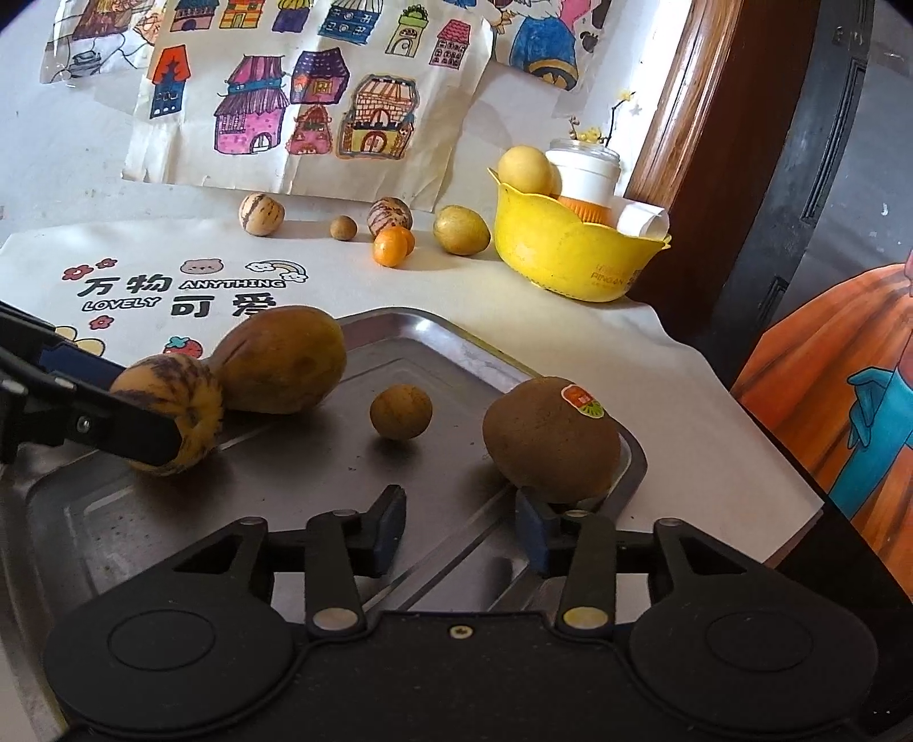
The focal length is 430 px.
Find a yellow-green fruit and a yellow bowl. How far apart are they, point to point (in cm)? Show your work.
Yellow-green fruit: pixel (461, 230), depth: about 43.8 cm
Yellow bowl: pixel (575, 258), depth: about 38.8 cm
Difference across the image: about 11.9 cm
Depth difference = 43.8 - 38.8 = 5.0 cm
Distance = sqrt(difference across the image^2 + depth difference^2) = sqrt(11.9^2 + 5.0^2) = 12.9 cm
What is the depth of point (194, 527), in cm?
13.7
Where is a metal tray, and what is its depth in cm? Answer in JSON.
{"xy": [464, 539], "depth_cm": 17.0}
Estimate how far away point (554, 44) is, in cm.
38.5
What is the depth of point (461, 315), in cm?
34.2
